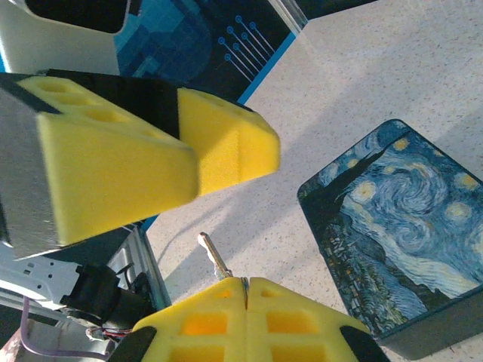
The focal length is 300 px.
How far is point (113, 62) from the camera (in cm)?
14.5
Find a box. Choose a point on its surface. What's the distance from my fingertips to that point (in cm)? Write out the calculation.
Where the fingertips would meet: pixel (247, 293), depth ≈ 9.3 cm
Box: pixel (400, 241), depth ≈ 22.1 cm
Forward = object depth - fingertip depth = 22.1 - 9.3 = 12.8 cm
Right of the fingertips ≈ 11.7 cm
Down from the fingertips ≈ 0.9 cm
Distance = √(forward² + right² + down²) = √(12.8² + 11.7² + 0.9²) = 17.4 cm
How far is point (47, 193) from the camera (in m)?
0.07
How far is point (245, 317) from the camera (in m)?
0.07
